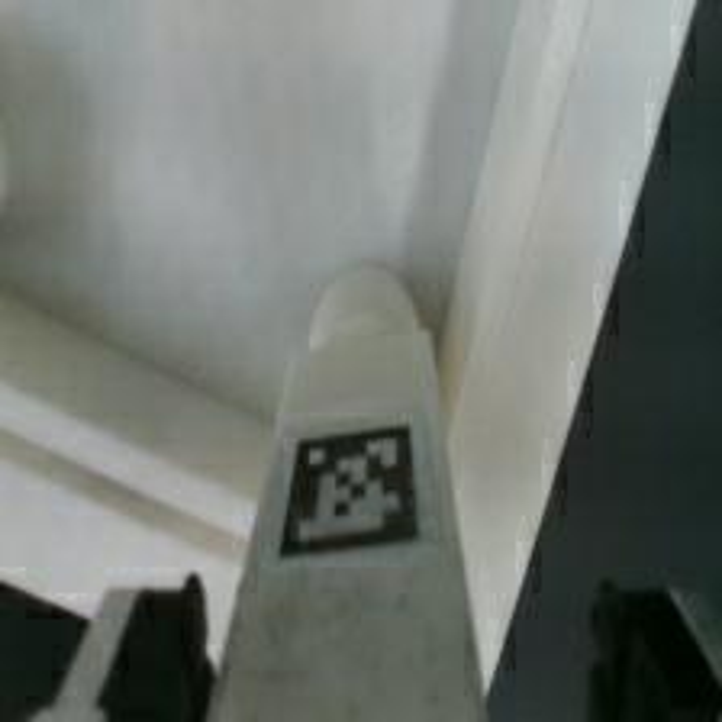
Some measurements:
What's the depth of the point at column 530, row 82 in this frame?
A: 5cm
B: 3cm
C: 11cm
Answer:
C
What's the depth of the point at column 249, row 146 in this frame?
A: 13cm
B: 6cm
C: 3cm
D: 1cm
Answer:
A
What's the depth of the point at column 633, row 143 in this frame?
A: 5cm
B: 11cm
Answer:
B
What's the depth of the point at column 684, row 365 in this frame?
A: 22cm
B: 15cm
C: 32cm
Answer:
B
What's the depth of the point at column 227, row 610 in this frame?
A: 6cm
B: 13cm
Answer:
B
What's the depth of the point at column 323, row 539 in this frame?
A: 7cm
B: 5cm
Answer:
A
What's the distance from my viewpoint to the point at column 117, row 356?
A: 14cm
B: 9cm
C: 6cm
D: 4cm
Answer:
A
